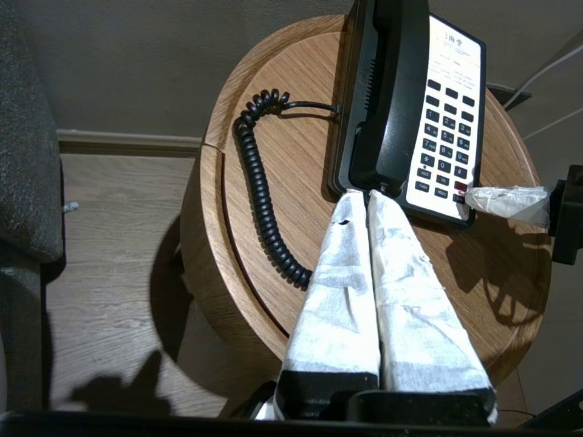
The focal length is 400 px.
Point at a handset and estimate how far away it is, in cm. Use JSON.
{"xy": [385, 140], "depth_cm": 31.3}
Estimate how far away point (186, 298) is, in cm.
87.2
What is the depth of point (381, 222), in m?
0.109
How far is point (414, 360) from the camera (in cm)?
7.0
